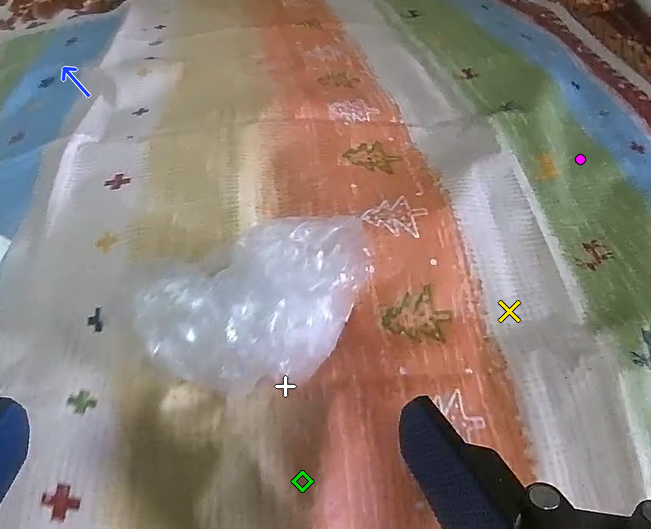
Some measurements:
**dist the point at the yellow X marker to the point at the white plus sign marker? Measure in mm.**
137

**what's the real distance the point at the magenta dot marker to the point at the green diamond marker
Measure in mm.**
335

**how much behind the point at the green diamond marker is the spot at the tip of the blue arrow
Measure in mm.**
283

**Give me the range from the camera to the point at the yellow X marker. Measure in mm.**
257

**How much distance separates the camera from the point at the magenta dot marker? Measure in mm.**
348

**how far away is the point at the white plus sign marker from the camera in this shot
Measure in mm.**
223

